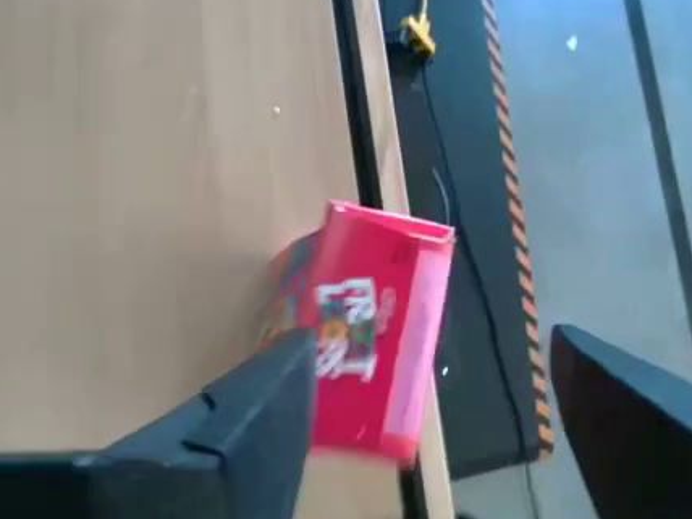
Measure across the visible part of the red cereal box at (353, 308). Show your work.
Real size ≈ 6.9 cm
Edges: (328, 446), (371, 211)
Size in pixels = √((371 − 328)² + (446 − 211)²) = 239 px
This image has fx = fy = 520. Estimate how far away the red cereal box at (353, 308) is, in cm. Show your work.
Depth = focal length × real size ÷ size in pixels = 520 × 6.9 ÷ 239 = 15.0 cm
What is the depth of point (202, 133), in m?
0.265
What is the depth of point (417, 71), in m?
1.322
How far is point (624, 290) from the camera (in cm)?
150.0
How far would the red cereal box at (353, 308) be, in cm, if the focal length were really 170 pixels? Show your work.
Depth = focal length × real size ÷ size in pixels = 170 × 6.9 ÷ 239 = 4.9 cm
